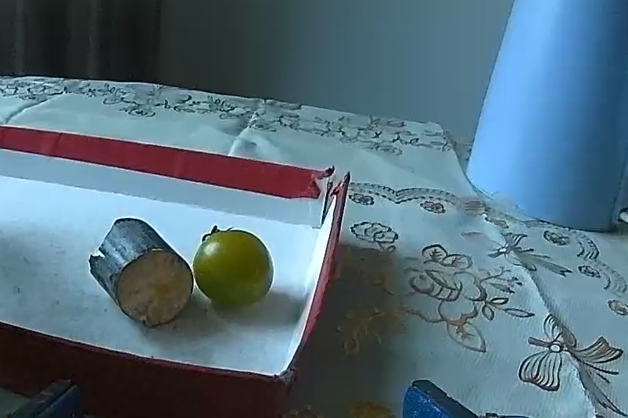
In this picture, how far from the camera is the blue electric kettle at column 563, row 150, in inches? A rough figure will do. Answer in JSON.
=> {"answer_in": 16}
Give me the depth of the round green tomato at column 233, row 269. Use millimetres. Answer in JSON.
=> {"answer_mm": 250}
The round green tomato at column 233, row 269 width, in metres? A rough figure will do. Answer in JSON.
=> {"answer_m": 0.03}
